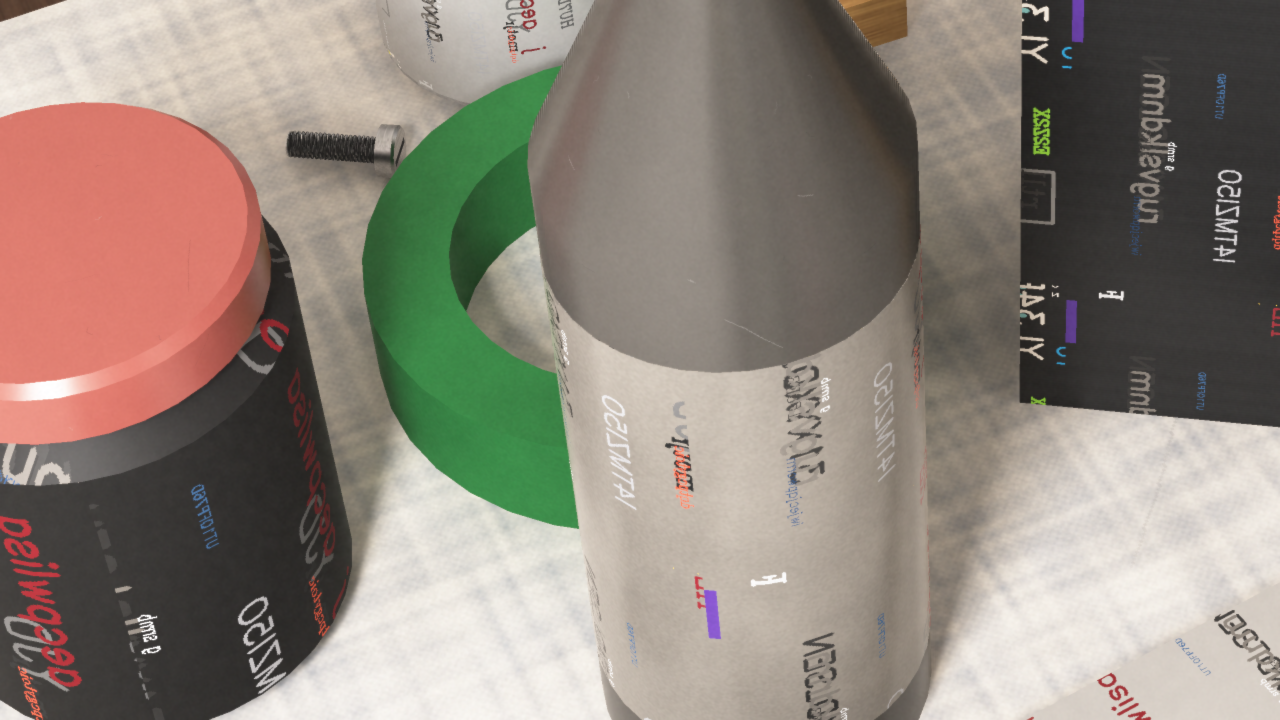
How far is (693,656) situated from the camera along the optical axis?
581 mm

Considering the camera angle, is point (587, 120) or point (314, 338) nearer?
point (587, 120)

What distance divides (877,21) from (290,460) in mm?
199

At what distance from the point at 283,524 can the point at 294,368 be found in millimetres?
30

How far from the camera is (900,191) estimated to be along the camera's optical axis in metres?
0.520

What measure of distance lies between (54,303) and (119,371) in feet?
0.066

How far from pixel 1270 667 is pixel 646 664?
11.2cm

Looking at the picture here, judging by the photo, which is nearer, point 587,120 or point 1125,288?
point 587,120

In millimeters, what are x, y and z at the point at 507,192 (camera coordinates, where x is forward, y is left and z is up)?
(701, 27, 35)

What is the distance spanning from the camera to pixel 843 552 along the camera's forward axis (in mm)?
564

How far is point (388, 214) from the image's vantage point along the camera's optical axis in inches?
26.99

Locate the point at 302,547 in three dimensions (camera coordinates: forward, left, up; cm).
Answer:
(61.8, 6.2, -3.4)

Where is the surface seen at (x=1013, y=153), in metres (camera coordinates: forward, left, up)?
(0.717, -0.079, 0.044)

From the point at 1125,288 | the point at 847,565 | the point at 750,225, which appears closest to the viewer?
the point at 750,225

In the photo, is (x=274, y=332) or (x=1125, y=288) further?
(x=1125, y=288)

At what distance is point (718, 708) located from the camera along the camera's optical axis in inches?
23.24

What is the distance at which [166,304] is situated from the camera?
57.0cm

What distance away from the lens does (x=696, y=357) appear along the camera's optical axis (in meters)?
0.523

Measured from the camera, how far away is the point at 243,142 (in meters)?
0.738

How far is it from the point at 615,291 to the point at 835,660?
0.097 metres

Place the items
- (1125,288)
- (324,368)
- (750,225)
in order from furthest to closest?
(324,368), (1125,288), (750,225)

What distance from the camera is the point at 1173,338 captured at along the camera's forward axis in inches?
25.47

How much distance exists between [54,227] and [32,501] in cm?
4.8
